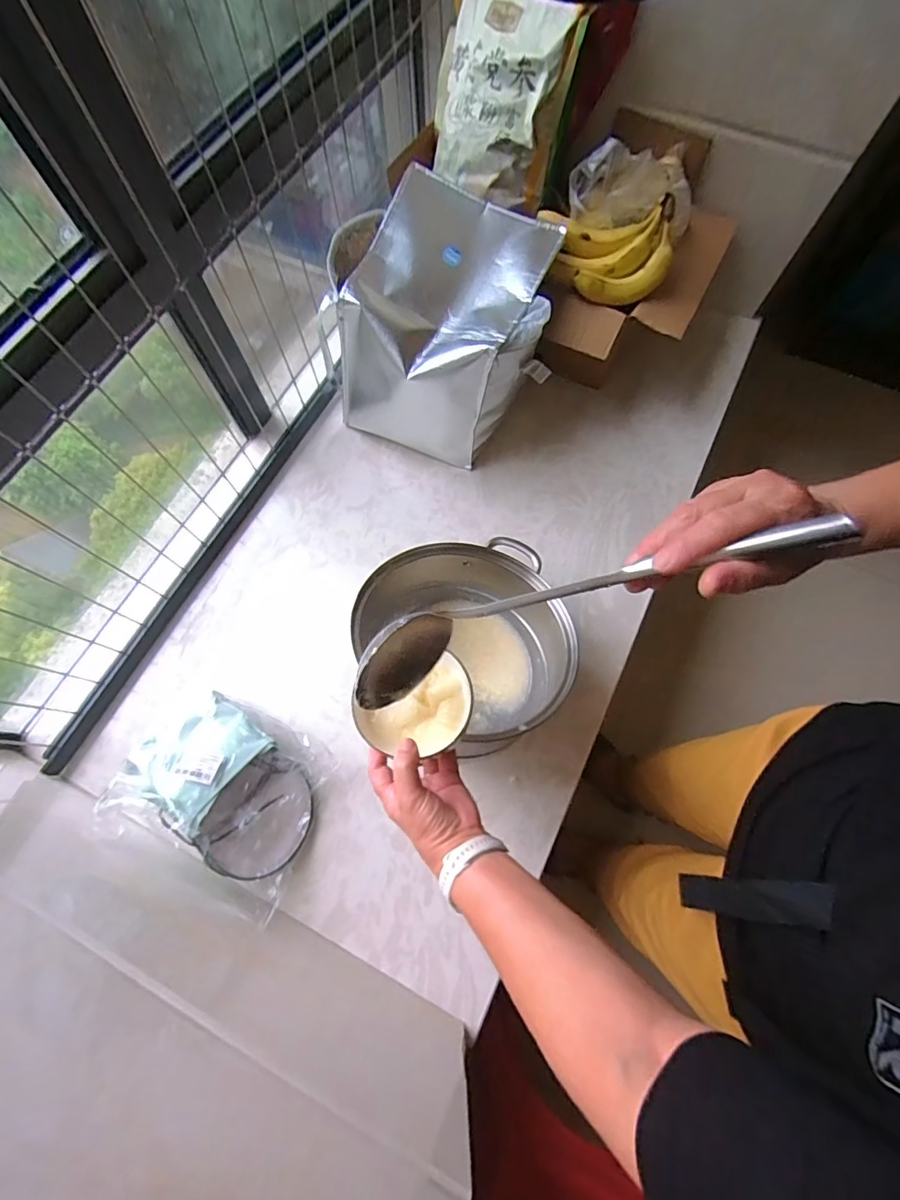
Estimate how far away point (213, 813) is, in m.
0.643
